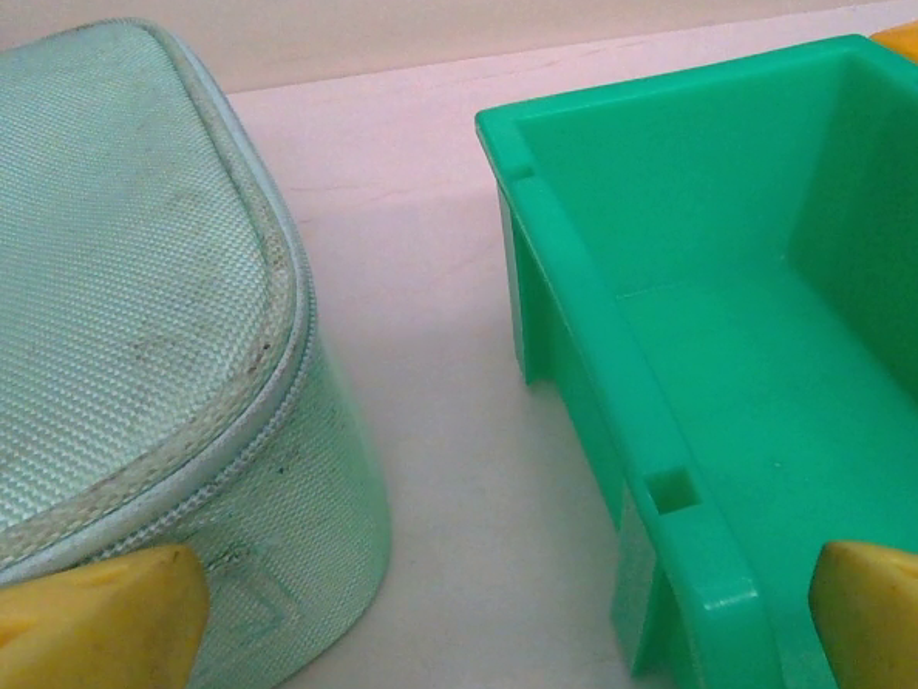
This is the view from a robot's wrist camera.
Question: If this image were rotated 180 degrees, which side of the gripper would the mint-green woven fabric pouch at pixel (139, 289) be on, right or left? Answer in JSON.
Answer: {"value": "right"}

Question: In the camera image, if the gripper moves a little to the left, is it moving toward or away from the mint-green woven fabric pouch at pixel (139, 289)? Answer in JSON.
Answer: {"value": "toward"}

